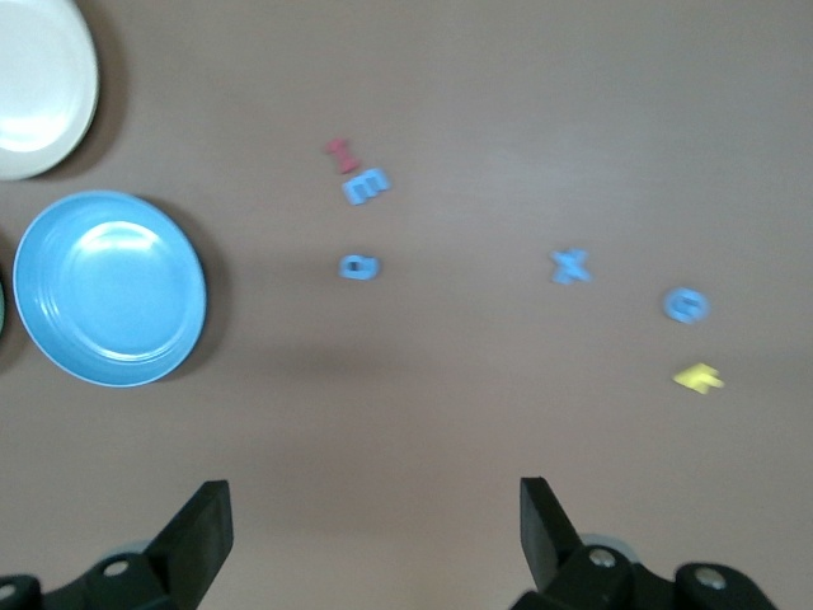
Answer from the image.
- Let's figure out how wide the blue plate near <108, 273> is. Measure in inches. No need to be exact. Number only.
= 8
